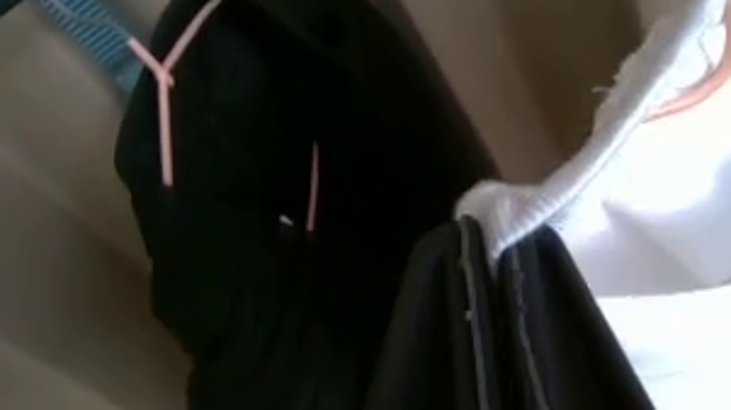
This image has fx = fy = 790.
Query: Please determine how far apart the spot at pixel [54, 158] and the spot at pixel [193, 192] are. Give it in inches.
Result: 12.6 inches
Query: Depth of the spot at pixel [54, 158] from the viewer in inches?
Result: 25.6 inches
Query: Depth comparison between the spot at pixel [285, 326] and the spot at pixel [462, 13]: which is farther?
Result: the spot at pixel [462, 13]
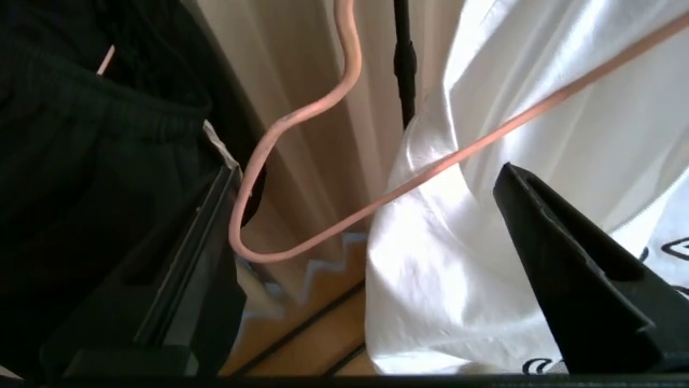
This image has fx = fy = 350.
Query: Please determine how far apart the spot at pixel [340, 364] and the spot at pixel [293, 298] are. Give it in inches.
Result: 11.5 inches
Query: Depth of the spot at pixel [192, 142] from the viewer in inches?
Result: 13.7 inches
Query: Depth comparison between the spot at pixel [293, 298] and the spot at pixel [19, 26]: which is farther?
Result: the spot at pixel [293, 298]
